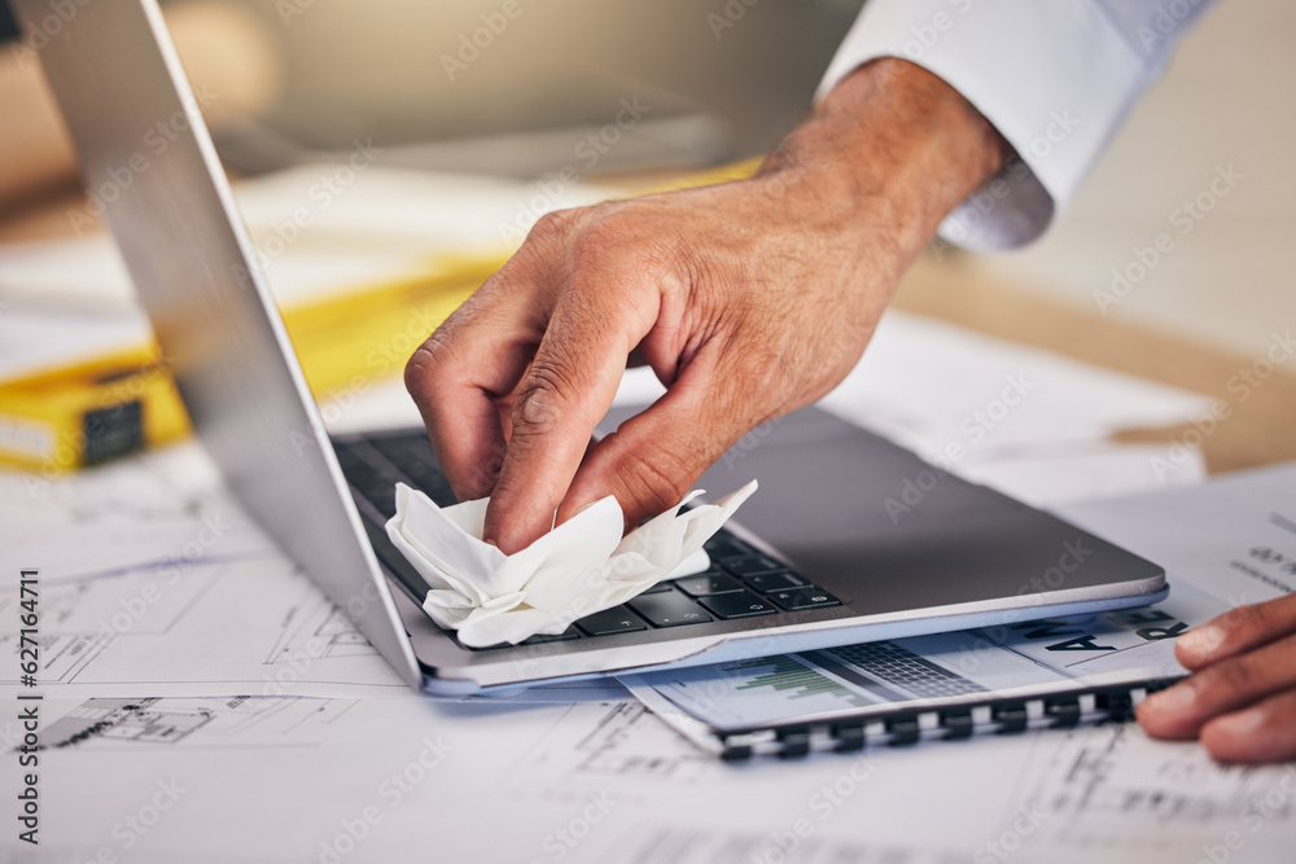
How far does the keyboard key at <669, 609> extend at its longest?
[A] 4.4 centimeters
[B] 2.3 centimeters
B
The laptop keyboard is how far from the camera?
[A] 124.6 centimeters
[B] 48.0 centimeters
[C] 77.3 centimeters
B
